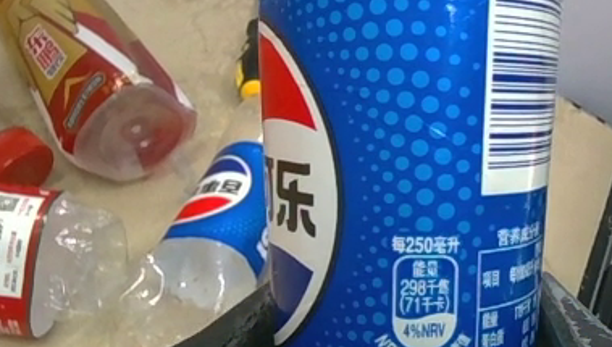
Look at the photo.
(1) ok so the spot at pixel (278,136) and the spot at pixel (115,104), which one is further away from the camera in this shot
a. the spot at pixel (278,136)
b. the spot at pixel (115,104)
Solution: b
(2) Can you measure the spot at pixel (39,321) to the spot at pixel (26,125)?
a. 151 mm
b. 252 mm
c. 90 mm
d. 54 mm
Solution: a
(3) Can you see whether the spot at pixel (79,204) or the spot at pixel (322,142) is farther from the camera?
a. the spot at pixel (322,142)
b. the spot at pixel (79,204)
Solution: b
